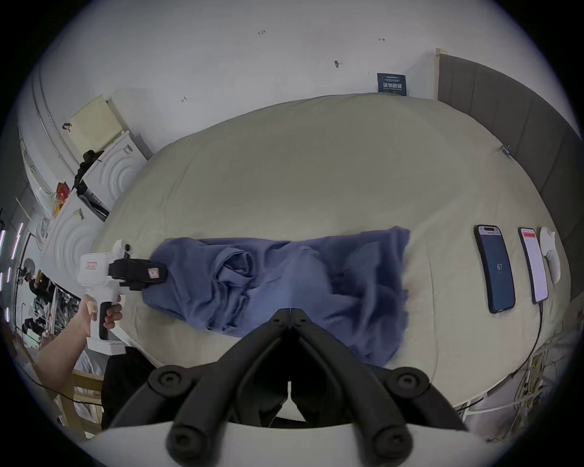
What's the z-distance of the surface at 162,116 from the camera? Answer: About 0.853 m.
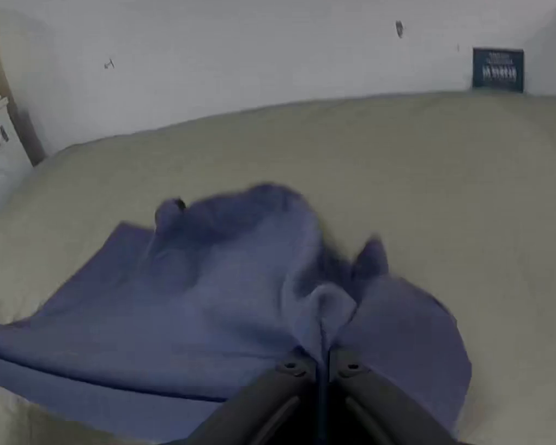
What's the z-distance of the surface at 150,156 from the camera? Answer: About 0.753 m.
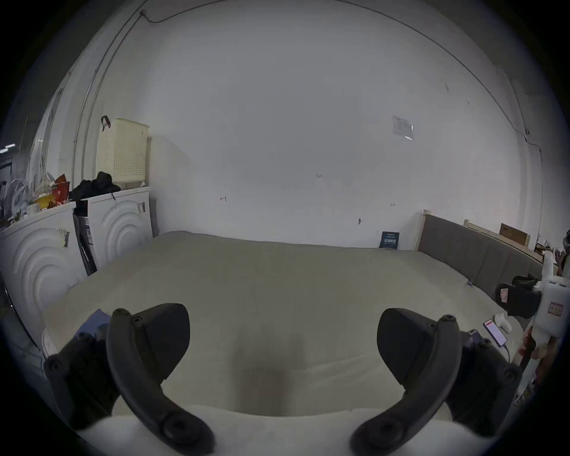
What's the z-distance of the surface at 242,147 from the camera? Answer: About 1.016 m.
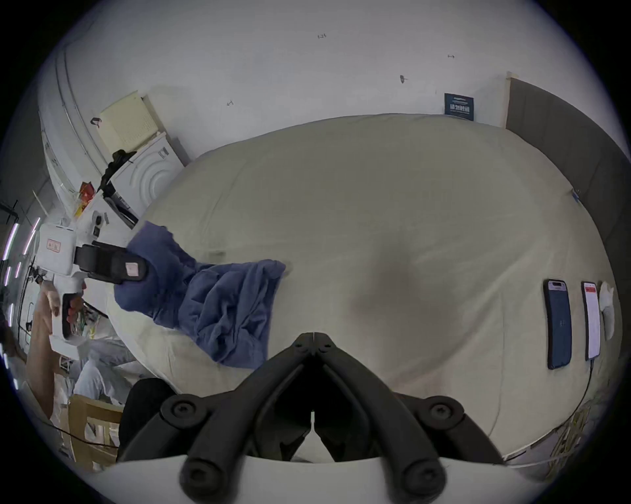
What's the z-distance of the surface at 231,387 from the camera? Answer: About 0.199 m.
